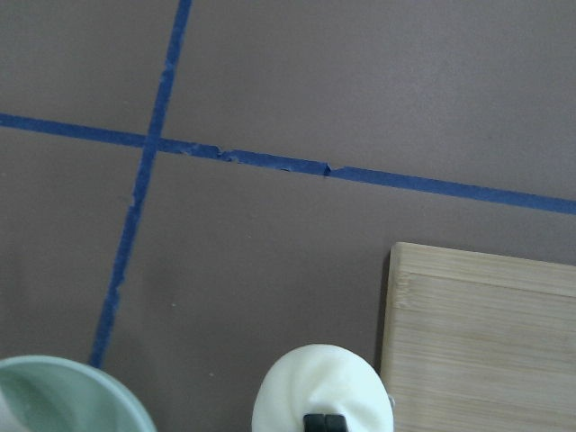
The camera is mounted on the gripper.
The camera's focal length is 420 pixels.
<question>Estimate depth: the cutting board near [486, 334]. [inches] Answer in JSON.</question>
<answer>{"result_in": 10.0}</answer>
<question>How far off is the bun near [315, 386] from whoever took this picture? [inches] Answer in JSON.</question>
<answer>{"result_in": 6.9}</answer>
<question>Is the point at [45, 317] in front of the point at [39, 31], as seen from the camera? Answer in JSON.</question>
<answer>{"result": true}</answer>
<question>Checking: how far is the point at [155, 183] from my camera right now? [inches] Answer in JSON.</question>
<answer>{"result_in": 11.6}</answer>
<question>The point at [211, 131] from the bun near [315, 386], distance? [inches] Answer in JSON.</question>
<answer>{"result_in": 7.7}</answer>
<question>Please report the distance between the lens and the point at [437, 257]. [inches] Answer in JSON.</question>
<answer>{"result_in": 10.4}</answer>
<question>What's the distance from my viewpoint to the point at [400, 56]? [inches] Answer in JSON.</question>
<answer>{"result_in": 12.4}</answer>
